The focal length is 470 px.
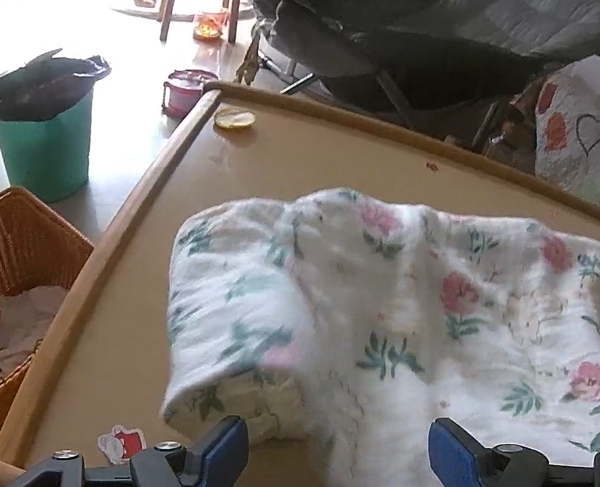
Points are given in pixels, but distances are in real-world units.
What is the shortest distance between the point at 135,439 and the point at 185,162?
0.682 ft

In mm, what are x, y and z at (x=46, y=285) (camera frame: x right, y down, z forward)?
(-435, 56, 722)

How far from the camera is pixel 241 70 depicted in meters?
0.97

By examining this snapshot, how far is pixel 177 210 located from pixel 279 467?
171 millimetres

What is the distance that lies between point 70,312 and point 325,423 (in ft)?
0.44

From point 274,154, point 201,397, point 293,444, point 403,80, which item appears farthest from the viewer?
point 403,80

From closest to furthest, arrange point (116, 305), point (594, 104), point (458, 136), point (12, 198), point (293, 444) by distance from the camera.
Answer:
point (293, 444) → point (116, 305) → point (12, 198) → point (594, 104) → point (458, 136)

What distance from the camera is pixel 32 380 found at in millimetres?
179

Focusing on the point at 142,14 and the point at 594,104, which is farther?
the point at 142,14

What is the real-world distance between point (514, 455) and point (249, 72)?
99.1 cm

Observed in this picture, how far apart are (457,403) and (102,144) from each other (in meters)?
1.14

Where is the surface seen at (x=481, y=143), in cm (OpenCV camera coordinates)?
(55.0, -32.4, 136.2)

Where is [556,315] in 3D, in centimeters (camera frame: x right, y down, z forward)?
(14.4, 3.7, 23.5)

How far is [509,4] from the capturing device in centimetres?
102.6

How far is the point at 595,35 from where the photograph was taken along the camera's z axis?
0.77 meters

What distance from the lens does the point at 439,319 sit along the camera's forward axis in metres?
0.23

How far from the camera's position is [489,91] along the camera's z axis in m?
0.84

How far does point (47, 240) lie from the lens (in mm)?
661

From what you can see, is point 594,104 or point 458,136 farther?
point 458,136

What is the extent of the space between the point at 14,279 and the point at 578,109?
1.32m

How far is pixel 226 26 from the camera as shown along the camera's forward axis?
1820 millimetres

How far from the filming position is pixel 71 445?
0.17m

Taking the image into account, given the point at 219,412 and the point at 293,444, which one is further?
the point at 293,444
